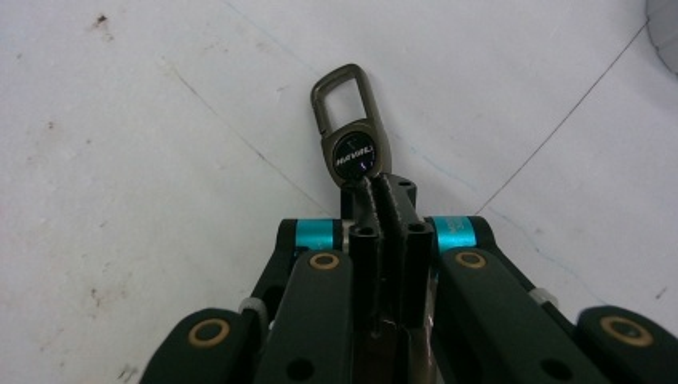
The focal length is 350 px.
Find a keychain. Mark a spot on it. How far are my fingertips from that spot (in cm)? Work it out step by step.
Where the fingertips would meet: pixel (365, 211), depth ≈ 11.2 cm
Keychain: pixel (349, 127), depth ≈ 9.6 cm
Forward = object depth − fingertip depth = 9.6 − 11.2 = -1.6 cm
Right of the fingertips ≈ -0.6 cm
Down from the fingertips ≈ -2.4 cm
Distance = √(forward² + right² + down²) = √((-1.6)² + (-0.6)² + (-2.4)²) = 2.9 cm
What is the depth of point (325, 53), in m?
0.13
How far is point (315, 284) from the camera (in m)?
0.07
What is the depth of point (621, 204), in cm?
10.8
